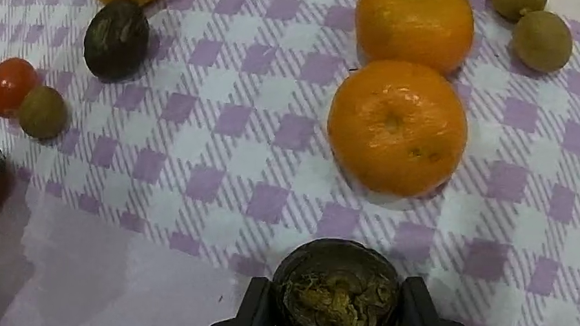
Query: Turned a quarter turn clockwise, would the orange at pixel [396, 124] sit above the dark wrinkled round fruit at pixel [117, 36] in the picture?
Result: no
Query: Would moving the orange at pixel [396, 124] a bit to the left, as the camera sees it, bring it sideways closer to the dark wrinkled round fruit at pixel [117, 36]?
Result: yes
